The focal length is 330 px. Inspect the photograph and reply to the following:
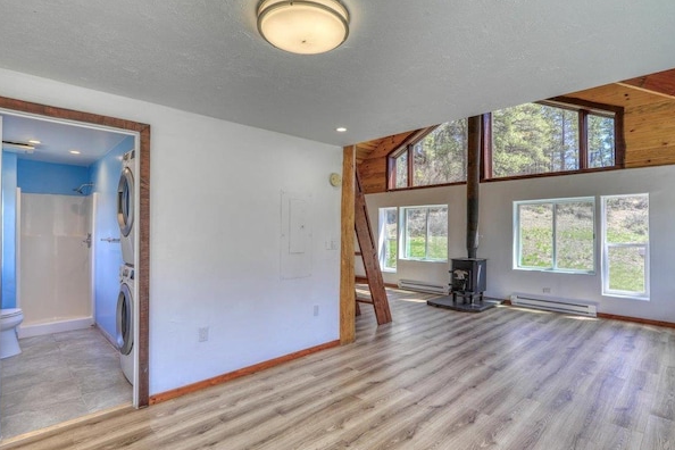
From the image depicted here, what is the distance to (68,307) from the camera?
14.7ft

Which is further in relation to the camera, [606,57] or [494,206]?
[494,206]

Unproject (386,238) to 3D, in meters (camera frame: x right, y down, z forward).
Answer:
(1.26, 0.34, 8.37)

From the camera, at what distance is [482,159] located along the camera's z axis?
21.7 feet

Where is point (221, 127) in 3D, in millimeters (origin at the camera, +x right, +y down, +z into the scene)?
(-1040, -867, 2970)

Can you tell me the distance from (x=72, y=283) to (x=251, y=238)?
3.21 m

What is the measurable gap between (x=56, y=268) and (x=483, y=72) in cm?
550

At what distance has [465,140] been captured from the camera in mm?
7057

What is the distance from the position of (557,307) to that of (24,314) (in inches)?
305

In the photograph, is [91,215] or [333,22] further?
[91,215]

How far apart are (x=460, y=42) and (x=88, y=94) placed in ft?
8.05

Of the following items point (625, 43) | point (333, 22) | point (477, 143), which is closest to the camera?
point (333, 22)

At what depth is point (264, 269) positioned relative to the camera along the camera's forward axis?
3.27 meters

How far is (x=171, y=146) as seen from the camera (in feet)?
8.82

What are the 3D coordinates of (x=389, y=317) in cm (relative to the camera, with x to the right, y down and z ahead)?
(79, 141, 499)

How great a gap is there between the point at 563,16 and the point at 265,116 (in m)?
2.16

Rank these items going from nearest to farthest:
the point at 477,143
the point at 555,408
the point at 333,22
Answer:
1. the point at 333,22
2. the point at 555,408
3. the point at 477,143

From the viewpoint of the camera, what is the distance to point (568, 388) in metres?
2.79

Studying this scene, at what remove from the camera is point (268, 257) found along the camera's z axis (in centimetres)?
331

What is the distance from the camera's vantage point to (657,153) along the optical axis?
4.74 meters

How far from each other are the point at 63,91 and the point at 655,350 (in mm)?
6030

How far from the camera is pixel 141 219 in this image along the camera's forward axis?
2509mm

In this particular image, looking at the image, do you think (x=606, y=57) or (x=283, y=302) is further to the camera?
(x=283, y=302)
